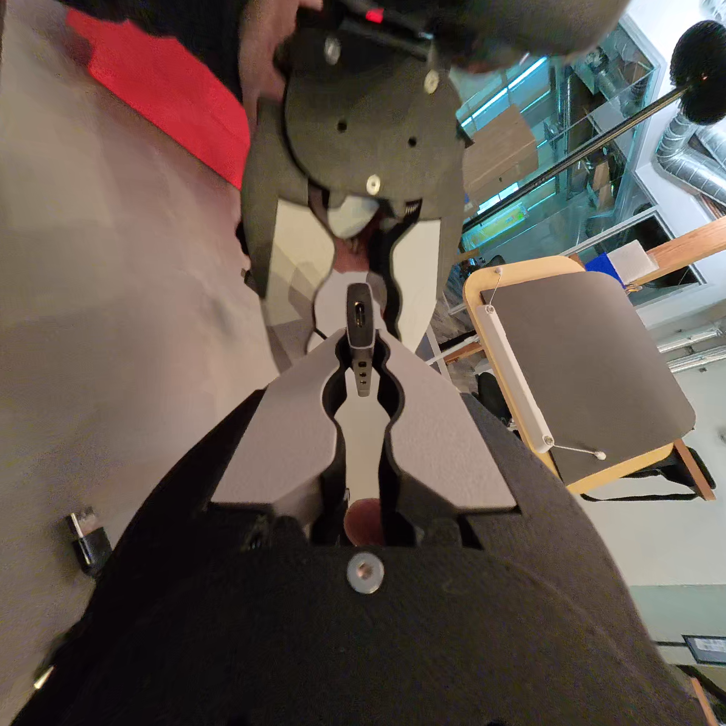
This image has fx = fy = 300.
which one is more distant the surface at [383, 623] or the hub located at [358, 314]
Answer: Ranking the surface at [383, 623] and the hub located at [358, 314] by depth, the farther comes out as the hub located at [358, 314].
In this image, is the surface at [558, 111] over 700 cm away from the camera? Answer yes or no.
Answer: No.
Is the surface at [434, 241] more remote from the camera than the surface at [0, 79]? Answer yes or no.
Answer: No.
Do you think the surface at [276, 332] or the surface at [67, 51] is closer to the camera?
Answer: Between the surface at [67, 51] and the surface at [276, 332], the nearer to the camera turns out to be the surface at [276, 332].
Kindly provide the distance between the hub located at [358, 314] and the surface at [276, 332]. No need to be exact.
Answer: distance from the hub located at [358, 314] to the surface at [276, 332] is roughly 6 cm
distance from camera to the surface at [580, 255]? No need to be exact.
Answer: The surface at [580, 255] sits 411 cm from the camera.
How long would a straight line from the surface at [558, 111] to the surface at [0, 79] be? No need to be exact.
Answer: A straight line from the surface at [558, 111] to the surface at [0, 79] would be 677 cm long.
